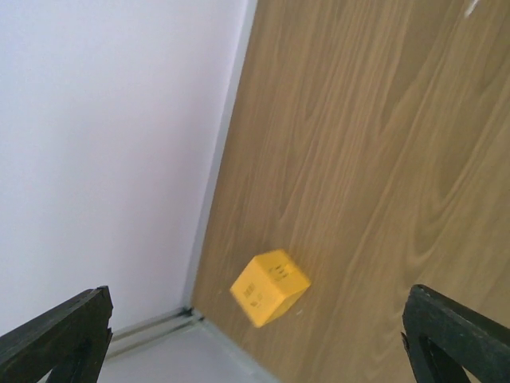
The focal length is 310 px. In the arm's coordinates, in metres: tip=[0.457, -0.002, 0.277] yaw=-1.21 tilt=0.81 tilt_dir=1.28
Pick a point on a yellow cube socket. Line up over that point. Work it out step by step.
Yellow cube socket: at (272, 282)
Going straight down, the gripper lands at: (433, 230)
Gap right in the picture ≈ -0.149 m
Gap up in the picture ≈ -0.061 m
Picture right, in the arm's axes = (cos(yaw), sin(yaw)) = (cos(-1.21), sin(-1.21)) = (0.353, -0.936)
Picture up, in the arm's axes = (-sin(yaw), cos(yaw)) = (0.936, 0.353)
Move = gap right × picture right + gap up × picture up = -0.149 × (0.353, -0.936) + (-0.061) × (0.936, 0.353) = (-0.110, 0.118) m
Goal = tip + move = (0.457, -0.002) + (-0.110, 0.118) = (0.347, 0.116) m
Length of the move = √((-0.110)² + 0.118²) = 0.161 m
Already lined up (within 0.02 m)? 0.161 ≥ 0.02, so no
